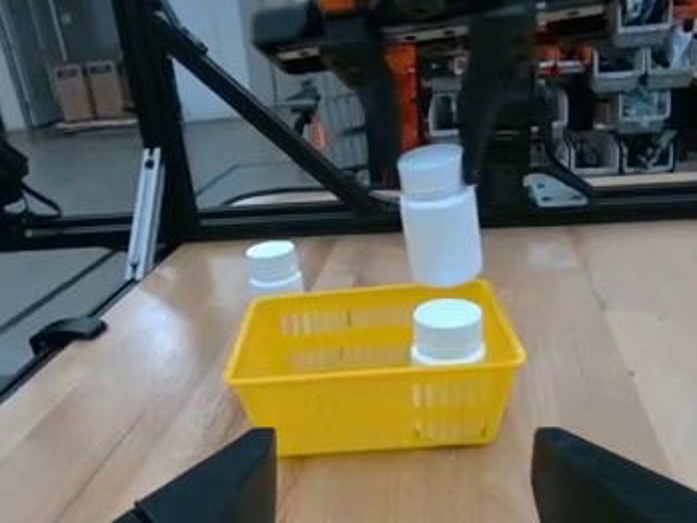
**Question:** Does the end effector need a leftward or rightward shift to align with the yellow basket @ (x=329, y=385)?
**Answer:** left

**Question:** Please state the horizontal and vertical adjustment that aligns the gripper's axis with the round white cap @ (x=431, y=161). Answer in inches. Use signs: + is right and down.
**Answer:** (1.4, -1.0)

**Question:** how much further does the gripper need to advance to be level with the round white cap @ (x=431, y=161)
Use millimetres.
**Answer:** 250

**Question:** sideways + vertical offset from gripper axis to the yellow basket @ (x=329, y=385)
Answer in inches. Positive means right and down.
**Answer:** (-0.6, 3.1)

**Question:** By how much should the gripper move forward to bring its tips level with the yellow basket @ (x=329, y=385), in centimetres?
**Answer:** 20.0

